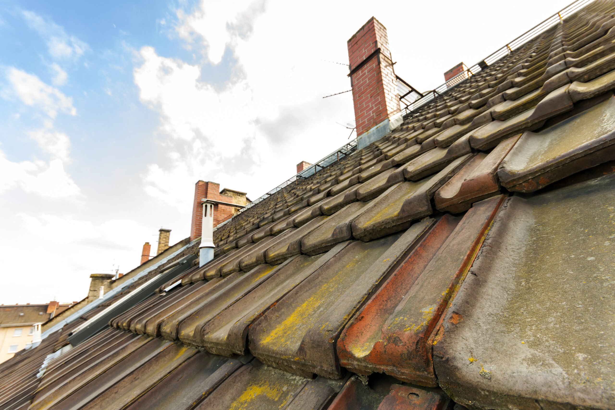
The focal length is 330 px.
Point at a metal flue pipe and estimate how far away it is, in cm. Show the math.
Pixel: (206, 235)
Opposite edges: (203, 264), (208, 201)
Size in the image = √((208 − 203)² + (264 − 201)²) = 63 px
Actual size ≈ 69.0 cm
Distance = focal length × actual size ÷ size in the image = 330 × 69.0 ÷ 63 = 361.4 cm
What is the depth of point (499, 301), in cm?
121.8
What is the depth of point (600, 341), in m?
1.089
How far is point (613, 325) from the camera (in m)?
1.102
